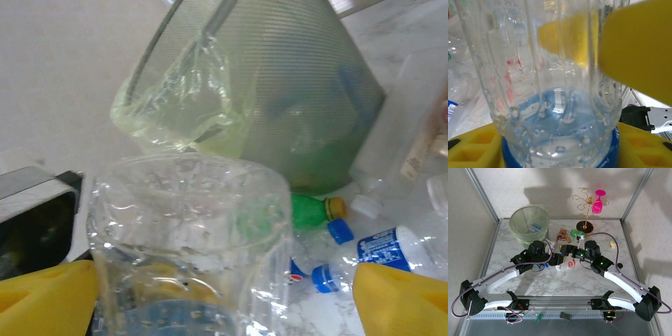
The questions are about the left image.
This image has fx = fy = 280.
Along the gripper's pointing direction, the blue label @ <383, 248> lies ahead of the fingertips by 13.4 centimetres.
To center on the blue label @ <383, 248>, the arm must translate right.
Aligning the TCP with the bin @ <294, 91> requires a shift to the right.
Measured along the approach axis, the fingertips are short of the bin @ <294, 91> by 20.1 centimetres.
